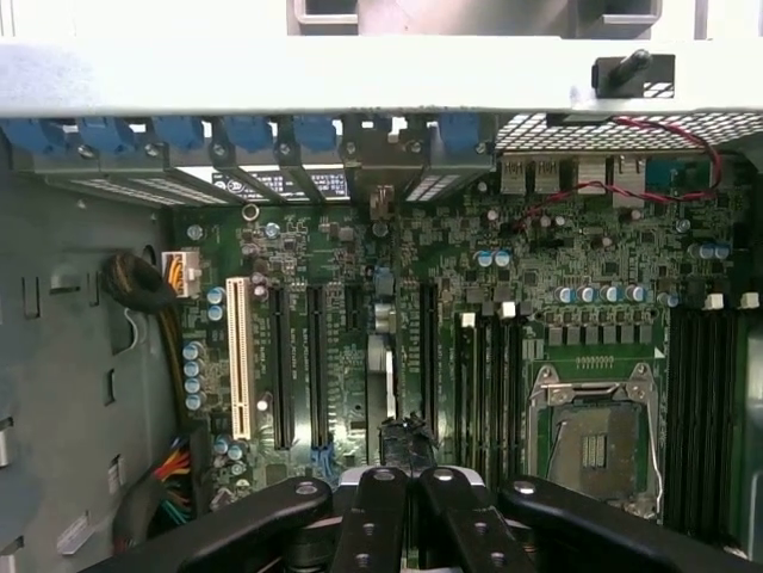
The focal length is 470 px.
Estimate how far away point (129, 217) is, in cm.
21.6
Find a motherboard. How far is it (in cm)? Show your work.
Position in the image: (504, 325)
Endpoints: (184, 333), (677, 342)
Apparent size = √((677 - 184)² + (342 - 333)²) = 493 px
True size ≈ 27.8 cm
Depth = focal length · true size / apparent size = 470 · 27.8 / 493 = 26.5 cm
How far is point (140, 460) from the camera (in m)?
0.222
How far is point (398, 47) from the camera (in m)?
0.104
